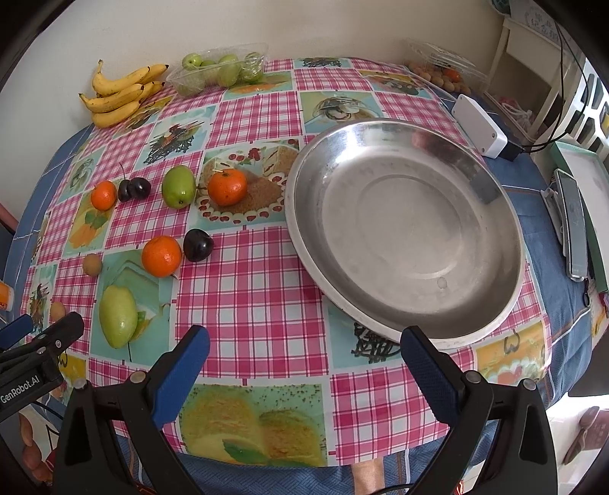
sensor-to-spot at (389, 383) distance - 144 millimeters
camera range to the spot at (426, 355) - 77 millimeters
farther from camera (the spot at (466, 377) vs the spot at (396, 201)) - the spot at (396, 201)
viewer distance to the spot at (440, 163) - 219 millimeters
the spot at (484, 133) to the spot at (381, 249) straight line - 263 millimeters
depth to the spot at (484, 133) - 221 millimeters
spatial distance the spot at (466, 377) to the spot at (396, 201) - 181 millimeters
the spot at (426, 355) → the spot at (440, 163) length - 234 millimeters
